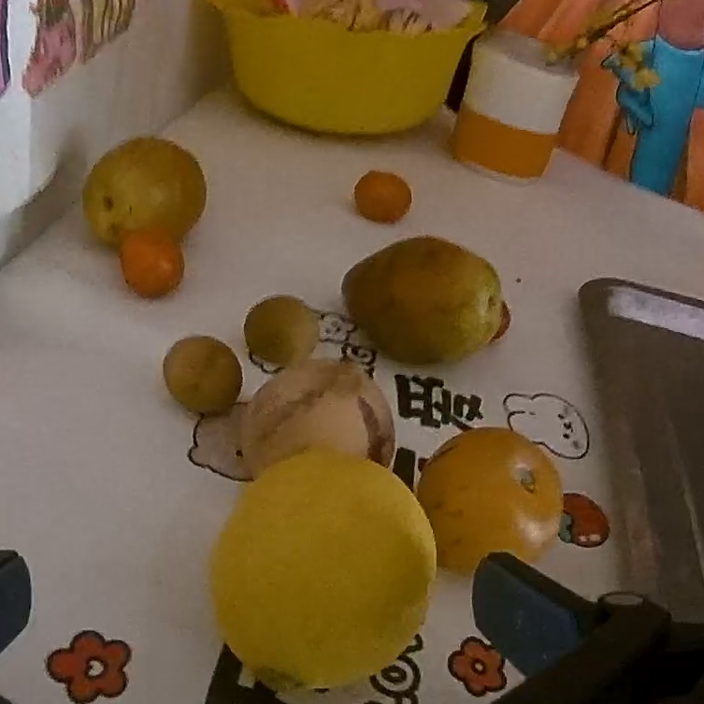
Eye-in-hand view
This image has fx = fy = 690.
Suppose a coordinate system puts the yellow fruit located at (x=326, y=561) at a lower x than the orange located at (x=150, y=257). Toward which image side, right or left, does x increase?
left
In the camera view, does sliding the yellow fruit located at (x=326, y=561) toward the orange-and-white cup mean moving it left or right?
right
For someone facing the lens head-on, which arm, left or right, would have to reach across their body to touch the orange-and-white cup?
right
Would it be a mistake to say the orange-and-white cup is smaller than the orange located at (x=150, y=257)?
yes
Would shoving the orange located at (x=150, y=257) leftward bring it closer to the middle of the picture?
no
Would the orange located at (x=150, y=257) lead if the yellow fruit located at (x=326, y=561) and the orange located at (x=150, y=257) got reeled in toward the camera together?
no
